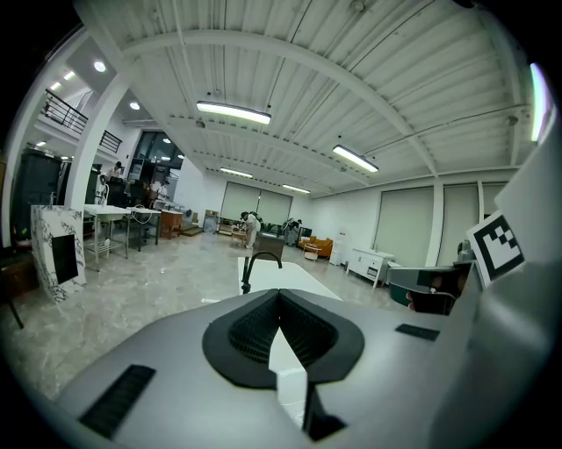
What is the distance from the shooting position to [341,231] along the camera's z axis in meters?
4.629

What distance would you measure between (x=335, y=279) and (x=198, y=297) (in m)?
2.856

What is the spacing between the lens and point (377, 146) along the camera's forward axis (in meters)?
2.062

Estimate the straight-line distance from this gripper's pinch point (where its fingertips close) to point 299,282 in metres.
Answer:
1.116

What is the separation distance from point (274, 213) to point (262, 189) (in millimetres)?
1112

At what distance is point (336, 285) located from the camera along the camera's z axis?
255.1 centimetres

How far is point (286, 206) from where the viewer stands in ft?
18.673

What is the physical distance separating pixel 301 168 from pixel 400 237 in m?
3.610

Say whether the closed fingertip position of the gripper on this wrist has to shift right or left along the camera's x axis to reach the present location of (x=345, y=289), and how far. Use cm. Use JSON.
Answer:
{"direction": "right", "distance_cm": 135.0}

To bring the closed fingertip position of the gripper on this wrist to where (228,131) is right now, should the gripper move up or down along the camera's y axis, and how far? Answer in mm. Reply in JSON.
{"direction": "up", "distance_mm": 2090}

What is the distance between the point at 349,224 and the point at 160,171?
8.753 m

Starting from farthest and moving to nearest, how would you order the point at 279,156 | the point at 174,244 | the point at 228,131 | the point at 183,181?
the point at 183,181, the point at 279,156, the point at 174,244, the point at 228,131

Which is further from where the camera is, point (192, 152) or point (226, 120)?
point (192, 152)

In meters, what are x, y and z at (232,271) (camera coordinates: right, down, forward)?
(-0.879, 0.871, 2.381)

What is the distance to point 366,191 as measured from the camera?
3879mm

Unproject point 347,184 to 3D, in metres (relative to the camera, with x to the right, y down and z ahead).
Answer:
(2.588, -1.559, 4.535)

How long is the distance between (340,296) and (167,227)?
4764 mm

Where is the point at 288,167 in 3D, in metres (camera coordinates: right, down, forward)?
(0.343, -2.016, 4.292)

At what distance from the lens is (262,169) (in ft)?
15.528

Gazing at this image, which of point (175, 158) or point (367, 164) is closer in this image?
point (367, 164)

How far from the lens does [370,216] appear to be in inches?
143.61

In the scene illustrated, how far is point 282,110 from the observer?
6.041 feet

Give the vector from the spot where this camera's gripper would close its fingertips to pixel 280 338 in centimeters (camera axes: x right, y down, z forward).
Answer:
(0.1, 42.5, 34.9)

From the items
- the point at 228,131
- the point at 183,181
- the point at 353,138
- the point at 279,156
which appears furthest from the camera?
the point at 183,181

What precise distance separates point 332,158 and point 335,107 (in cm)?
161.4

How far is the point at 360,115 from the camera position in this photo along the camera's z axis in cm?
151.6

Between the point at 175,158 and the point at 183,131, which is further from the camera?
the point at 175,158
